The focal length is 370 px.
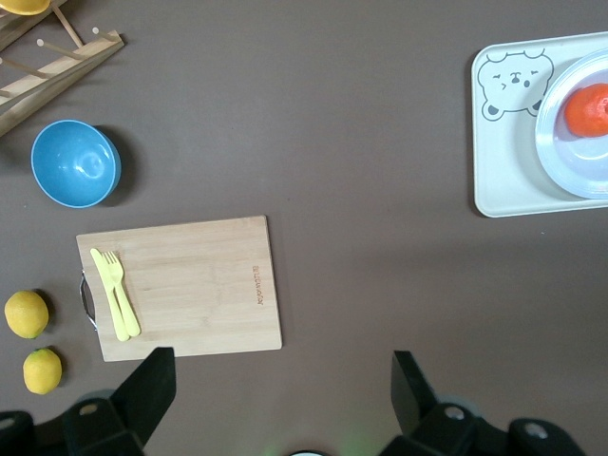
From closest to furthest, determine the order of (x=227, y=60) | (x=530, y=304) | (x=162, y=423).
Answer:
(x=227, y=60), (x=530, y=304), (x=162, y=423)

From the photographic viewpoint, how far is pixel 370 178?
60.8 cm

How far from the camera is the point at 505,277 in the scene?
0.627 metres

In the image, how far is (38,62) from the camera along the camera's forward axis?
59.5 cm

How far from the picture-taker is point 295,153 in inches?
23.79

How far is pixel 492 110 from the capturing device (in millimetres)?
580

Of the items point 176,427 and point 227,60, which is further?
point 176,427

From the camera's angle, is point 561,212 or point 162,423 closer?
point 561,212

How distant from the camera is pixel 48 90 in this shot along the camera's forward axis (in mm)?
579

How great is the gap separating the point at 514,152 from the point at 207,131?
0.499 metres

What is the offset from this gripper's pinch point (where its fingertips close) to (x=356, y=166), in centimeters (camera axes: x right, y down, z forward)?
(9.2, -17.0, 44.1)

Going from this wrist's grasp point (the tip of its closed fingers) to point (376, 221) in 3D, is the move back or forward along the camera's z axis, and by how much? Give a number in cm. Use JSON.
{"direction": "forward", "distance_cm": 45.5}

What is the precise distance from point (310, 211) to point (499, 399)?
1.600 ft

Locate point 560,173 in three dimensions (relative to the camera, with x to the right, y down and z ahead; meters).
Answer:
(0.410, -0.095, 0.591)

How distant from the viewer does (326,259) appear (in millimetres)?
634

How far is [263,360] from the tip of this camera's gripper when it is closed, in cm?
53.8

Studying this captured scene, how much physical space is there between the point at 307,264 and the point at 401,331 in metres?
0.205

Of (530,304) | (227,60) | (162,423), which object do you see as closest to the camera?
(227,60)

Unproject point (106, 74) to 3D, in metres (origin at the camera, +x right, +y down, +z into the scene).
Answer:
(-0.325, -0.256, 0.593)

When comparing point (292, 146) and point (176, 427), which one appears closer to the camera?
point (292, 146)

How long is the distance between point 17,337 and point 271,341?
476 mm

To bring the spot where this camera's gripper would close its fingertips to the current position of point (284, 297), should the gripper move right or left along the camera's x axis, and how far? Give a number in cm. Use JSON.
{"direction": "left", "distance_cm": 2.9}

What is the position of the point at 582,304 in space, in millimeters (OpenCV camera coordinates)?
(476, 125, 629)

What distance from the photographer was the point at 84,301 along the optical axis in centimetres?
65.8

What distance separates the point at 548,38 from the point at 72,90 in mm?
760

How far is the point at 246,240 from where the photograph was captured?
2.033 feet

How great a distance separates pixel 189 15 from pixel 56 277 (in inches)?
19.89
